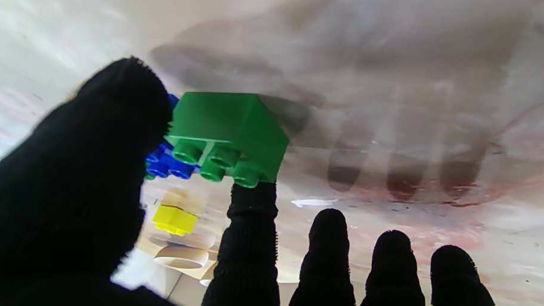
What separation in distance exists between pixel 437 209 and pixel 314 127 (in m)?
0.083

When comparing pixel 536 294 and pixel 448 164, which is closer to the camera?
pixel 448 164

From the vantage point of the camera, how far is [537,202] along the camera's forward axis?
11.9 centimetres

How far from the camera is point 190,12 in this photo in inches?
3.37

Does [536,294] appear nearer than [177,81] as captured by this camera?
No

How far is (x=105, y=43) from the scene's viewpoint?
111 mm

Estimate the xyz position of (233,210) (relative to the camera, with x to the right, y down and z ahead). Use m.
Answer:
(-0.015, 0.023, 0.139)

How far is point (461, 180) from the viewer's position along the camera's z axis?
121 mm

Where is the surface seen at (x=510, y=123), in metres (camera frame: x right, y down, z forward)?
(0.066, -0.008, 0.084)

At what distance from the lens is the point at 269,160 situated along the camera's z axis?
4.72 inches

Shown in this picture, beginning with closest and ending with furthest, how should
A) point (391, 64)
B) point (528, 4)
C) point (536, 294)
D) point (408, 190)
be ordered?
point (528, 4), point (391, 64), point (408, 190), point (536, 294)

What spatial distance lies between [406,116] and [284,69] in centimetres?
4.0

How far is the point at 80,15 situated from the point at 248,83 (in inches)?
2.11

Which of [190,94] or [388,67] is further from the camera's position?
[190,94]

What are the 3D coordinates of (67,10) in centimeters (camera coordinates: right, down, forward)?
(-6.1, -4.3, 10.1)

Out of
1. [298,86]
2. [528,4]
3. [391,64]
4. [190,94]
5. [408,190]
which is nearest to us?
[528,4]

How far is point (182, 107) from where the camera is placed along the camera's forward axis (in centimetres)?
12.0

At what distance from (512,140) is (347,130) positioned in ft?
0.166

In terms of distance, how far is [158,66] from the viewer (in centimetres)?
11.4

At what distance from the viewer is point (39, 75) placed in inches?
5.92

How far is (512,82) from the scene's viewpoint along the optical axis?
7.2 cm

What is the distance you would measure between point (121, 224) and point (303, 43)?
0.191ft

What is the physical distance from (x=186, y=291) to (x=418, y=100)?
747 mm
